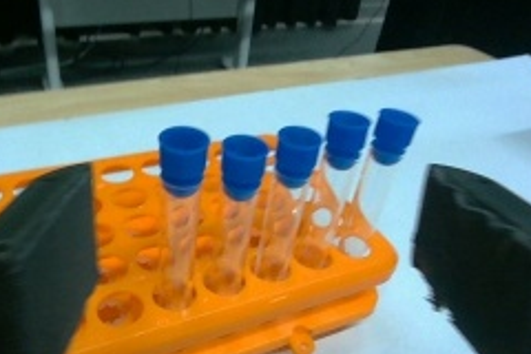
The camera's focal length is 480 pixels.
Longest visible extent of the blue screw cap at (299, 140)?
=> About 23 mm, I think.
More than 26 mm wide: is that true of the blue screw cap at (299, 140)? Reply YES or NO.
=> NO.
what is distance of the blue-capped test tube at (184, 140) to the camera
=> Roughly 158 mm from the viewpoint.
